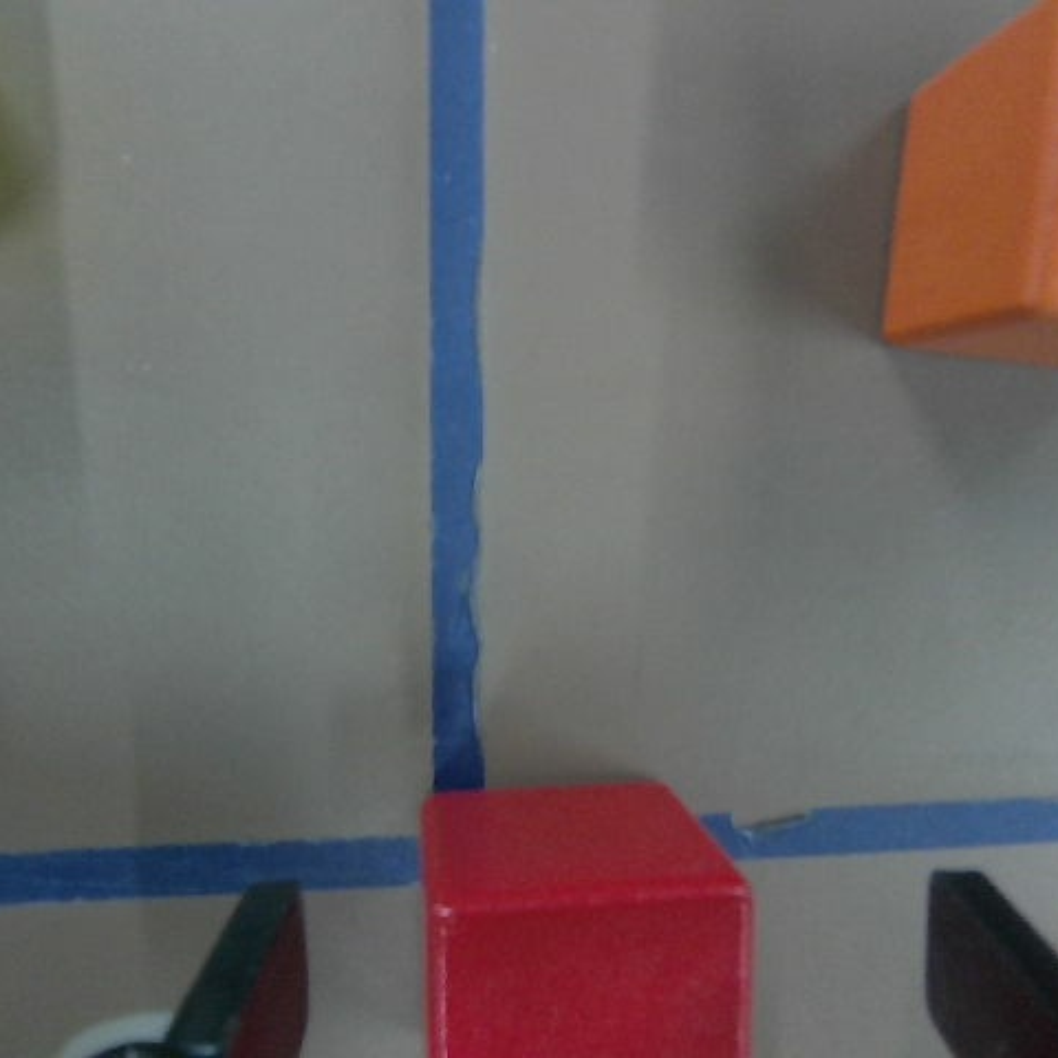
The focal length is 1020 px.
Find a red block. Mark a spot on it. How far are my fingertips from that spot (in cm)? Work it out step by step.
Where the fingertips would meet: at (607, 899), depth ≈ 16.0 cm
Red block: at (589, 913), depth ≈ 15.2 cm
Ahead = object depth − fingertip depth = 15.2 − 16.0 = -0.8 cm
Right of the fingertips ≈ -0.3 cm
Down from the fingertips ≈ -0.1 cm
Total distance = √(ahead² + right² + down²) = √((-0.8)² + (-0.3)² + (-0.1)²) = 0.9 cm
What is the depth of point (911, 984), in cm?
21.2
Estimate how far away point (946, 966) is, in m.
0.140
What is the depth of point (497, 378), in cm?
19.0
